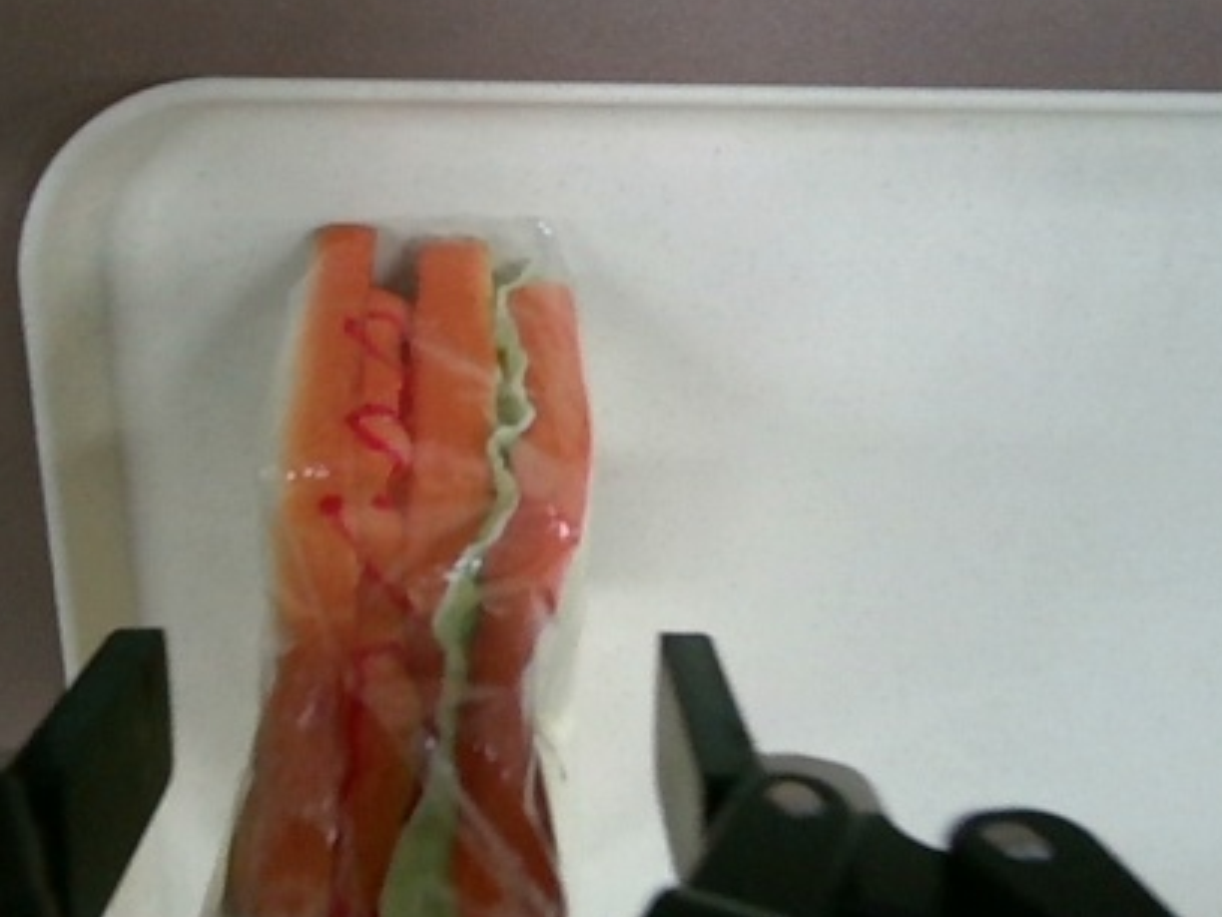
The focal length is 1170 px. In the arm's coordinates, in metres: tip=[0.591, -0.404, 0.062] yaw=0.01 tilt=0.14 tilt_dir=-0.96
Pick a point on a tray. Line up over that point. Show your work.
Tray: pixel (1025, 415)
Spot straight below the gripper: (419, 675)
Offset right in the picture ~ 0.121 m
Offset up in the picture ~ 0.009 m
Picture right, in the arm's axes = (cos(yaw), sin(yaw)) = (cos(0.01), sin(0.01)) = (1.000, 0.010)
Picture up, in the arm's axes = (-sin(yaw), cos(yaw)) = (-0.010, 1.000)
Move = offset right * picture right + offset up * picture up = 0.121 * (1.000, 0.010) + 0.009 * (-0.010, 1.000) = (0.121, 0.010) m
Target = tip + move = (0.591, -0.404) + (0.121, 0.010) = (0.712, -0.394) m
Distance to move = sqrt(0.121**2 + 0.010**2) = 0.121 m
Already lined up (within 0.02 m)? 0.121 >= 0.02, so no
